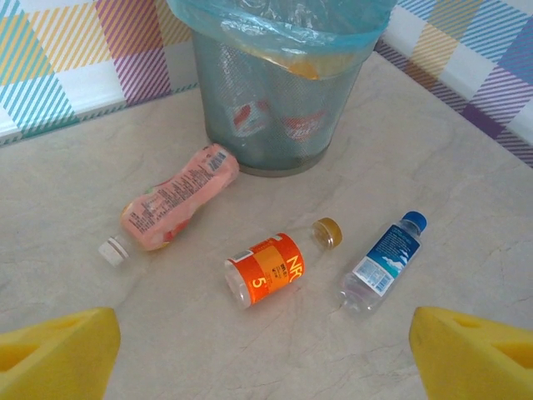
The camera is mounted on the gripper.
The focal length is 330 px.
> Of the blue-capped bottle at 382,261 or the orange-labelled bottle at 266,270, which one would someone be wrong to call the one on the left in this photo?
The blue-capped bottle
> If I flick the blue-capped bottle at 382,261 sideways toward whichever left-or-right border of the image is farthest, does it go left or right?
Left
